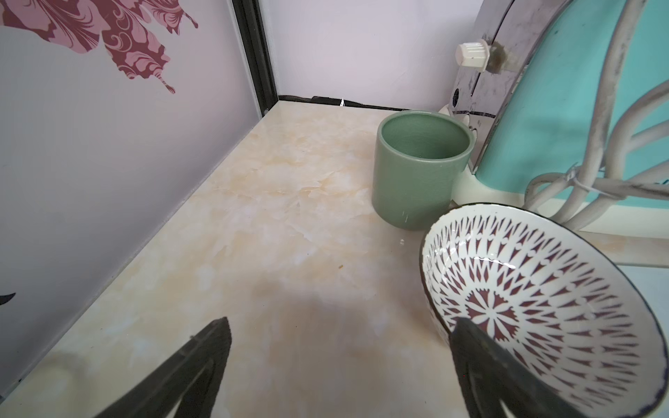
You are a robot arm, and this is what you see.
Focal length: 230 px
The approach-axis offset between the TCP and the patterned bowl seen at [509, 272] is 6.6 centimetres.
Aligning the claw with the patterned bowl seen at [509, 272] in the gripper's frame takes 12.3 centimetres to the right and 3.0 centimetres down.
